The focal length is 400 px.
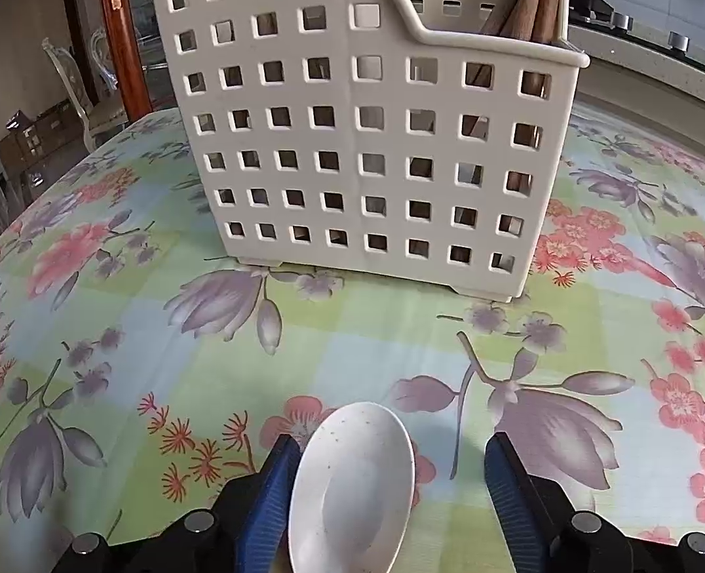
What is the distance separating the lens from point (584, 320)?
0.16 metres

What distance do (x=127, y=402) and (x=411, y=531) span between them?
12.4 centimetres

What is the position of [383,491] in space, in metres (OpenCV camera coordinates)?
(0.008, 0.056, 0.100)

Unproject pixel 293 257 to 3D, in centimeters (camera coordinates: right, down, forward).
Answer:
(-2.7, -1.4, 18.6)

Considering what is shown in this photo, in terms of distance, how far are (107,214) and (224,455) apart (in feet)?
0.79

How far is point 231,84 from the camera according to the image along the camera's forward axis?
0.13m

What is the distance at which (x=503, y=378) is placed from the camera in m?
0.14

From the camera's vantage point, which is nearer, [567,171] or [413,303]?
[413,303]

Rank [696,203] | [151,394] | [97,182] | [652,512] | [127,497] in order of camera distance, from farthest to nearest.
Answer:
1. [97,182]
2. [696,203]
3. [151,394]
4. [127,497]
5. [652,512]

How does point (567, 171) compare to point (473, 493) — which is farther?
point (567, 171)

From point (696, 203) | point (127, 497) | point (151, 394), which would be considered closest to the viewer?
point (127, 497)

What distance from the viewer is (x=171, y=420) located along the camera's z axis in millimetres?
139

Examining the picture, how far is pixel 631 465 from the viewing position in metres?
0.11

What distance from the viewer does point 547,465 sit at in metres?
0.11

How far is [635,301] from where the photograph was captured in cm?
16.3

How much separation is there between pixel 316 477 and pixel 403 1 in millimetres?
137

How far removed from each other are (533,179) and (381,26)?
0.07 meters

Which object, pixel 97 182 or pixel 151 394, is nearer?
pixel 151 394

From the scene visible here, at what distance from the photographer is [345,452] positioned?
0.10m

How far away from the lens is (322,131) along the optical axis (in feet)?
0.45

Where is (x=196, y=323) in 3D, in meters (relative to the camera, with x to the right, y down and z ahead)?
(-0.072, 0.015, 0.175)

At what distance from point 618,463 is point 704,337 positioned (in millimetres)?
96

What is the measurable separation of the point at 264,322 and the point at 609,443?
5.77 inches
